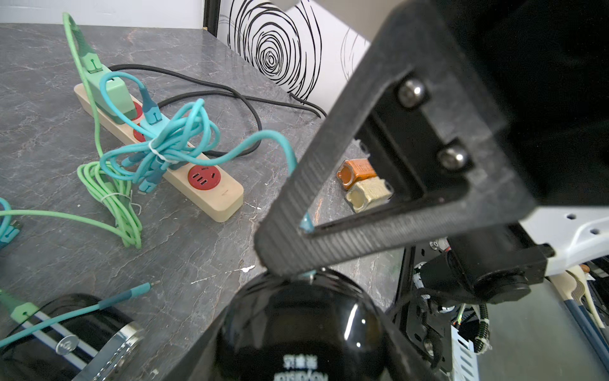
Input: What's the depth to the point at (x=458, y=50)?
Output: 55 mm
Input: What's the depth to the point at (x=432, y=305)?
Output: 301 mm
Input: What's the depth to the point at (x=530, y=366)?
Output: 327 mm
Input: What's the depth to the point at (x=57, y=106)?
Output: 276 mm
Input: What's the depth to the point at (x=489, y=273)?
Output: 234 mm
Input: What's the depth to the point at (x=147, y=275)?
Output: 207 mm
